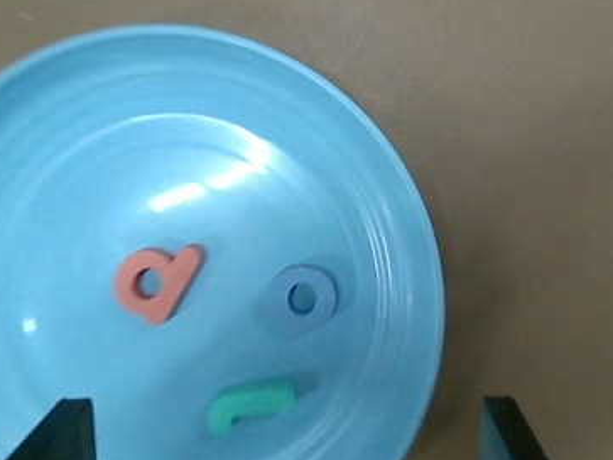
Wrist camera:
Which side of the fingers is the blue plate at pixel [120, 142] on, and how far over? Tell me briefly. Something like 6.8 centimetres to the left.
From the tips of the fingers, how far forward along the approach axis is the blue plate at pixel [120, 142]? Answer in a sentence. It's 8.6 centimetres.
Teleop check: in the wrist view, should I jog up or down to line up with the blue plate at pixel [120, 142], and how far? Answer in a sentence. That's 6.2 centimetres up, gripper frame.
